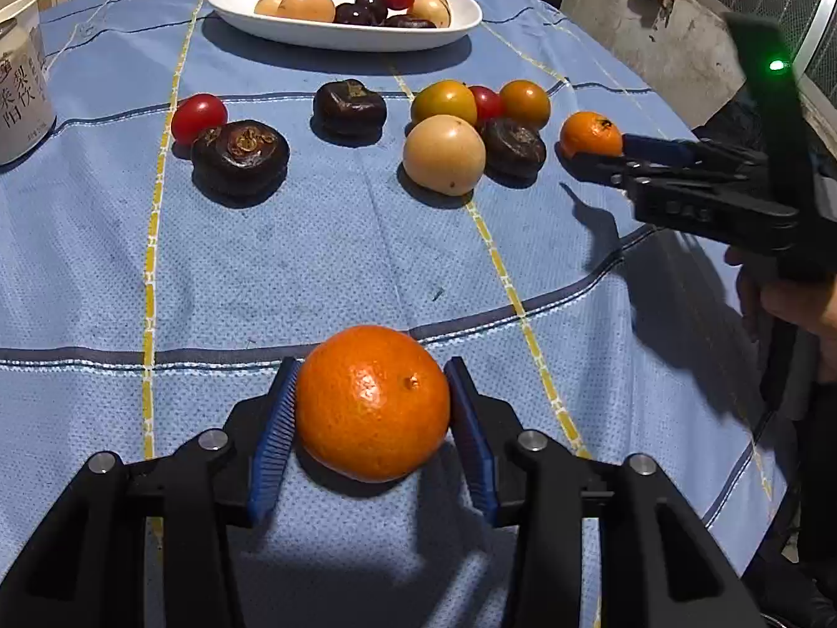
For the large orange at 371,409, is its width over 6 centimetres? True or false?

False

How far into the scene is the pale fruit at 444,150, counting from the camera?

170 millimetres

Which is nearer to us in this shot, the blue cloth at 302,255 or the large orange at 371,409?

The large orange

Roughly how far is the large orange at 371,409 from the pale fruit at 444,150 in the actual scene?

125 millimetres

